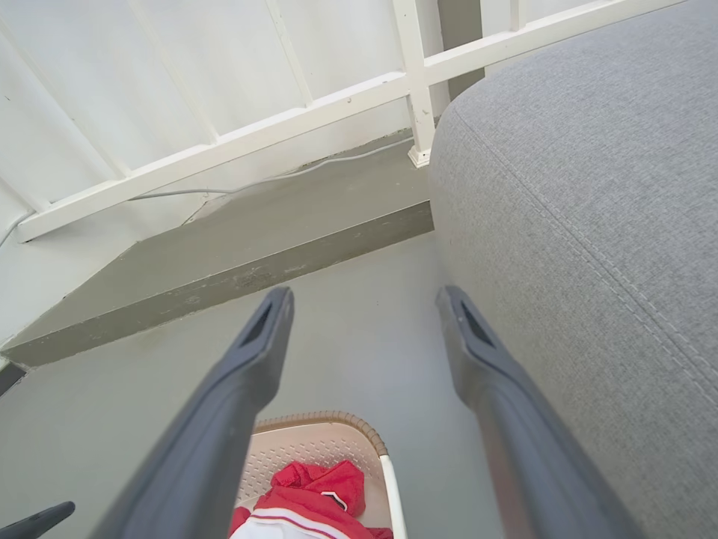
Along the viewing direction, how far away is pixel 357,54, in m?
0.830 metres.
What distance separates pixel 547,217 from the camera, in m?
0.234 metres.
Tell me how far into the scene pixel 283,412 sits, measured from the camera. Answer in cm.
53.7 centimetres.
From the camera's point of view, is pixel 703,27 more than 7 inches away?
Yes.
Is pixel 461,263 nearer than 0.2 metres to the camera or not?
No.
